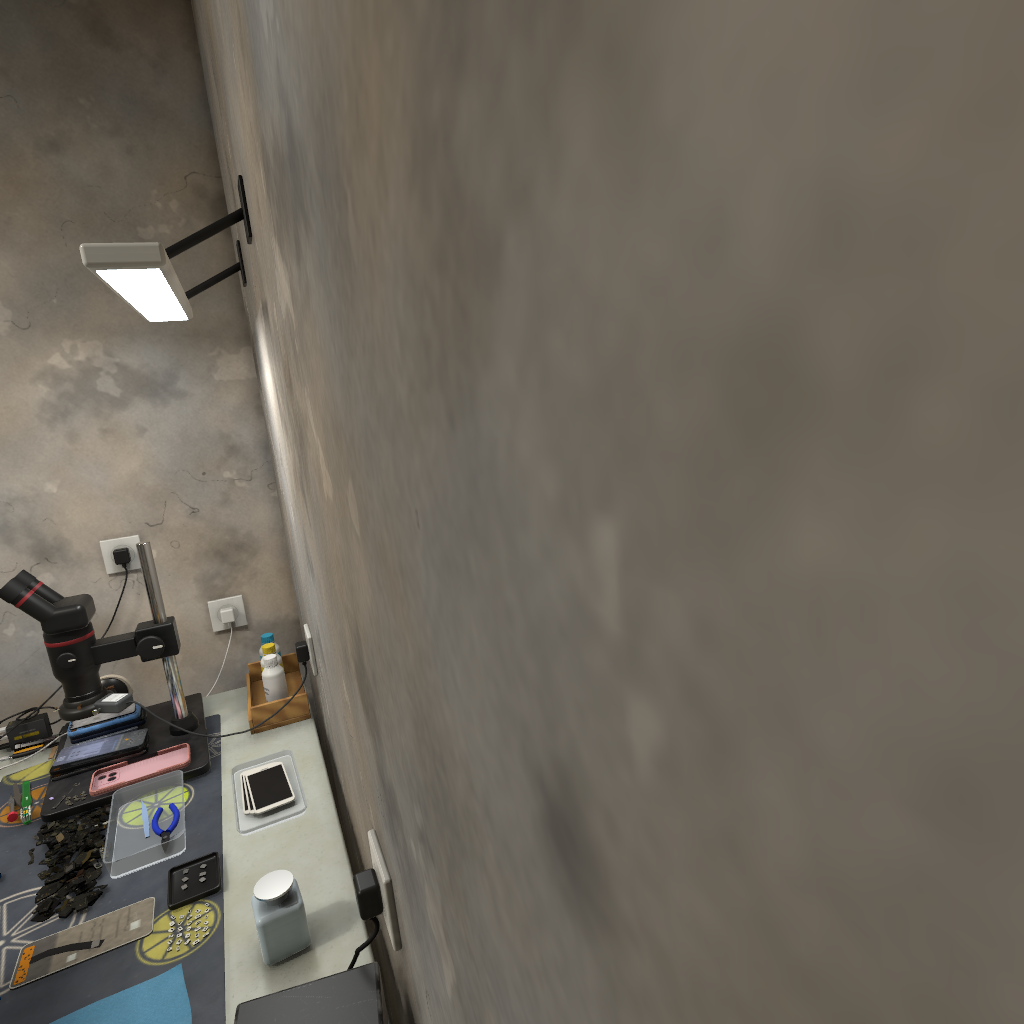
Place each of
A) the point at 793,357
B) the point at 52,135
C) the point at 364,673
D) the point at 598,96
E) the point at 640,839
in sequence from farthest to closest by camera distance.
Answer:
the point at 52,135 → the point at 364,673 → the point at 640,839 → the point at 598,96 → the point at 793,357

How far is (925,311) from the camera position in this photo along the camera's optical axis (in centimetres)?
6.2

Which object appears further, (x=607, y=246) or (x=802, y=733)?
(x=607, y=246)

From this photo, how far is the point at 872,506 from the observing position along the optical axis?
71mm

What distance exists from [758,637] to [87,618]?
141.8 cm

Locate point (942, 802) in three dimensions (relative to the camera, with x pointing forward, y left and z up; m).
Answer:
(0.069, -0.047, -0.031)

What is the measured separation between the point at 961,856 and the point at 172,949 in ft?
3.459

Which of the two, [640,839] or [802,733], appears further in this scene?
[640,839]

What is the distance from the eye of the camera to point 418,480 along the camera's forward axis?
25.8 cm

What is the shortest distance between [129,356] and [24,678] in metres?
0.800

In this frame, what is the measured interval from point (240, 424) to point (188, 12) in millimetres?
914

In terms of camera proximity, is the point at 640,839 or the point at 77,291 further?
the point at 77,291

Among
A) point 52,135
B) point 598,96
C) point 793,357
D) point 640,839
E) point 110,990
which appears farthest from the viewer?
point 52,135

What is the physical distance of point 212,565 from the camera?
64.23 inches

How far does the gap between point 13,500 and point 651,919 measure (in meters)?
1.750

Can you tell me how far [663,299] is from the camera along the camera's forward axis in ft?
0.320

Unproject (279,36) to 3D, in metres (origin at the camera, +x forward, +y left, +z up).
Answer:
(0.388, 0.141, 0.289)

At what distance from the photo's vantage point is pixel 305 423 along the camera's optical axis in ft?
2.129

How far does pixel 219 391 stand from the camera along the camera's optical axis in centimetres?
157.3

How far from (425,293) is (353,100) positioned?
0.106m

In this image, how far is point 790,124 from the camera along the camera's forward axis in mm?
72

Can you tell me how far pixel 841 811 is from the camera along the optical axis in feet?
0.270

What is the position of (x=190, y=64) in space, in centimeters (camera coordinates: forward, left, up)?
(144.2, 72.6, 101.1)
